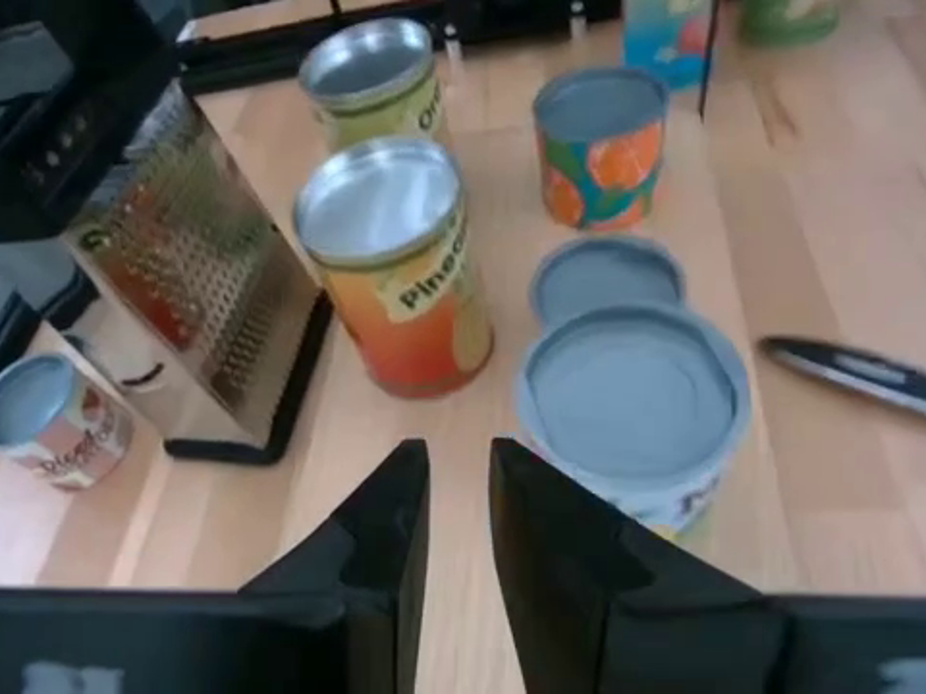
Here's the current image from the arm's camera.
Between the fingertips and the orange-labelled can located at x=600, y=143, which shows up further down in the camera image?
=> The fingertips.
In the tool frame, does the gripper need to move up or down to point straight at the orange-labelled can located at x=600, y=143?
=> Up.
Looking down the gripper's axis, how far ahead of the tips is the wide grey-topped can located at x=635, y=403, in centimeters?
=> 7.2 cm.
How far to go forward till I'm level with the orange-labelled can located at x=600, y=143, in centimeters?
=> 20.8 cm.
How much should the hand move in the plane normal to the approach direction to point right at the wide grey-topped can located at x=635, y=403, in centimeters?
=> Right by 6.0 cm; down by 2.2 cm.
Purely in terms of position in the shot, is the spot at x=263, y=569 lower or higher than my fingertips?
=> Lower.
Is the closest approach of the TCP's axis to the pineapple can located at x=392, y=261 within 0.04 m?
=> Yes.
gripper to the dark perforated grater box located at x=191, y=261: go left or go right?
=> Left.
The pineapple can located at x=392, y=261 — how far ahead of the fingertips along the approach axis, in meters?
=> 0.125 m.
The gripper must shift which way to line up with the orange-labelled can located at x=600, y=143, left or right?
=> Right.
